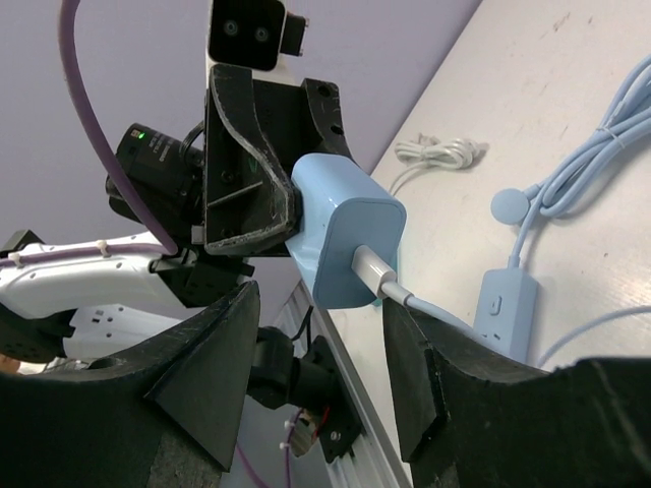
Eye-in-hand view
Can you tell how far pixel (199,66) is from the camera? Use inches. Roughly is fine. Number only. 26
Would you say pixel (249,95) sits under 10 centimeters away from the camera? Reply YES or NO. NO.
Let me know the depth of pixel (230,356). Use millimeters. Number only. 110
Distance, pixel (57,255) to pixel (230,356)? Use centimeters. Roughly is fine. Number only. 35
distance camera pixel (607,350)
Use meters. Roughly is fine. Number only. 0.30
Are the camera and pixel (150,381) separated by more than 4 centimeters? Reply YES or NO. YES.
